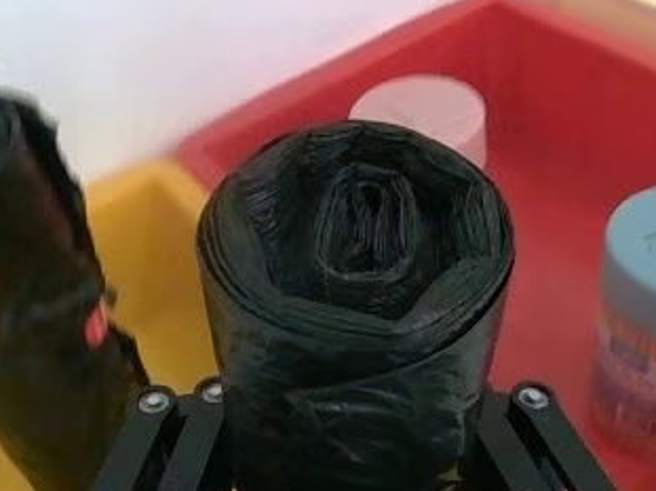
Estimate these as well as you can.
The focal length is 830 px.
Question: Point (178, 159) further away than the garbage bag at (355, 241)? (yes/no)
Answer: Yes.

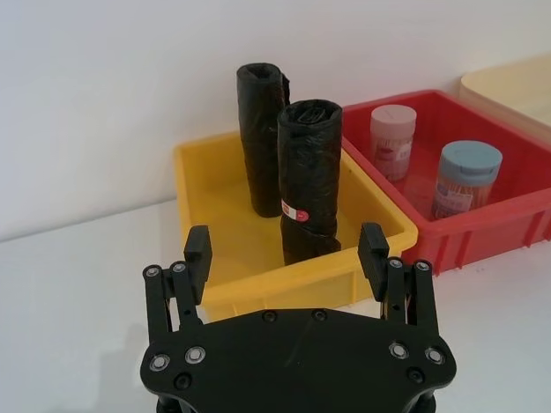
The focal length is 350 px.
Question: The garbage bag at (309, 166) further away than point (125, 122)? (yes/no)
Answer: No.

